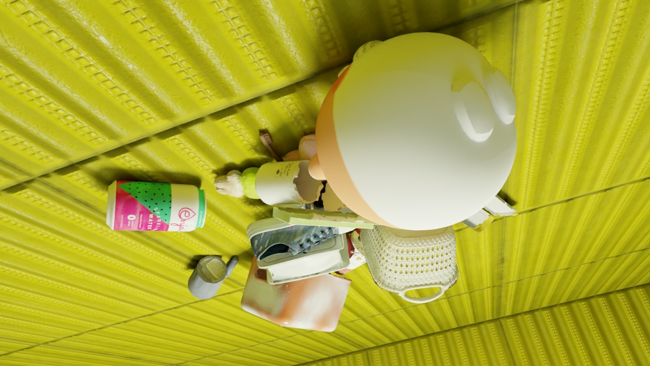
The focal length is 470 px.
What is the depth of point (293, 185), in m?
0.76
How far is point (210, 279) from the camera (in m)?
1.19
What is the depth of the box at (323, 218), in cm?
81.7
